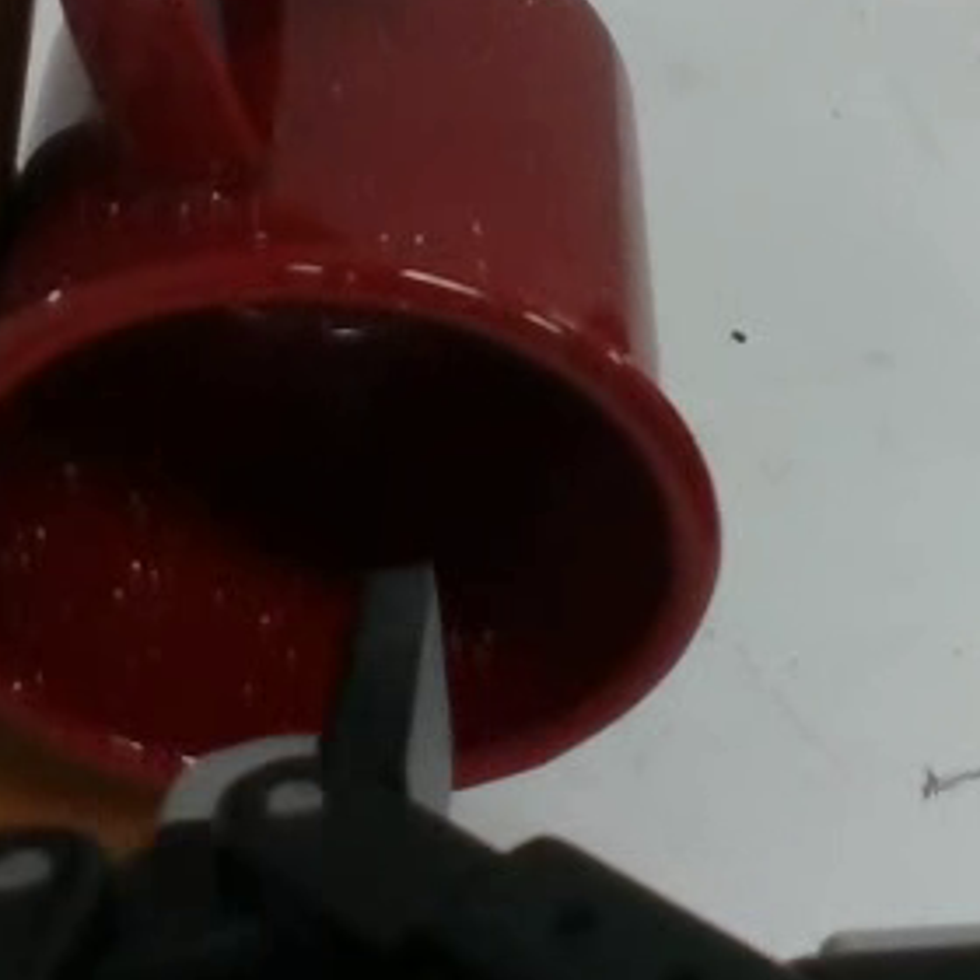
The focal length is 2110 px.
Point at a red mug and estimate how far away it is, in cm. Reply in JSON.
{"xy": [222, 446], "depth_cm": 31.8}
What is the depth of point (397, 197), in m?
0.238
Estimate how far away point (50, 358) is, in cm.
23.2
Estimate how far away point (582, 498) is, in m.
0.294
